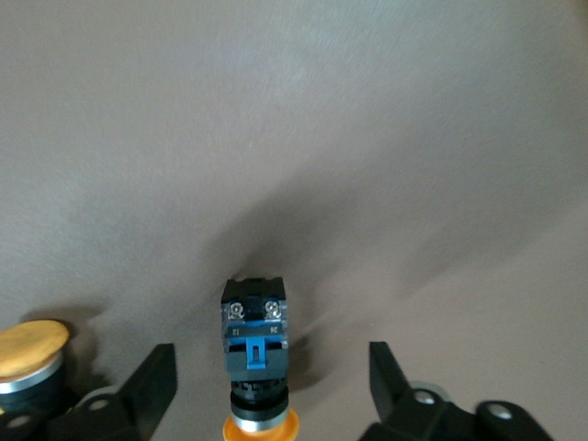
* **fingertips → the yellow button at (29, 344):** 112 millimeters.
